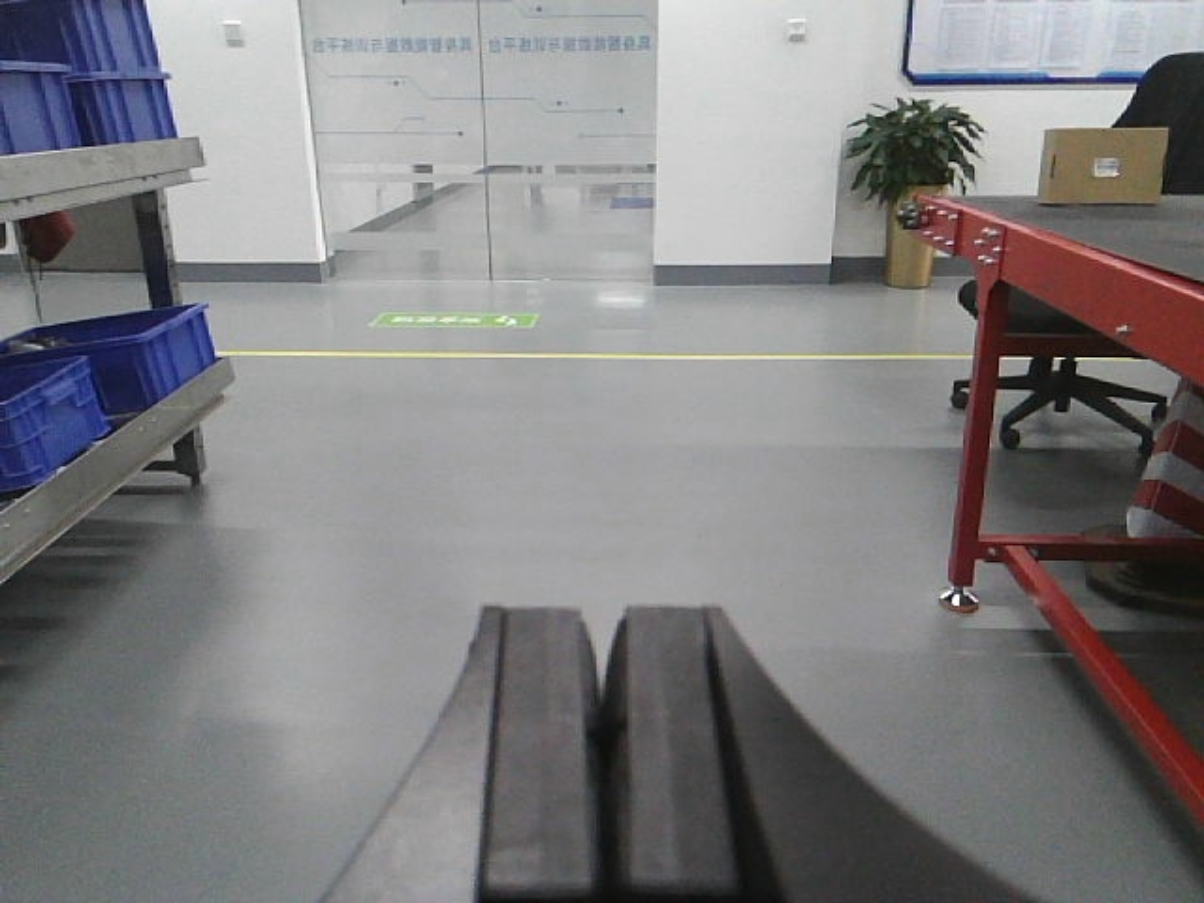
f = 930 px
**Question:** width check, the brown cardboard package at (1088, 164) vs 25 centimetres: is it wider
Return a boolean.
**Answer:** false

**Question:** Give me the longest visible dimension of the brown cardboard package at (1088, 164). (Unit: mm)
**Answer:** 256 millimetres

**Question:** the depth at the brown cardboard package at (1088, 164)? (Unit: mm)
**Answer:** 1942 millimetres

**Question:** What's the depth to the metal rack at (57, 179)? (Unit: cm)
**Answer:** 163.2 centimetres

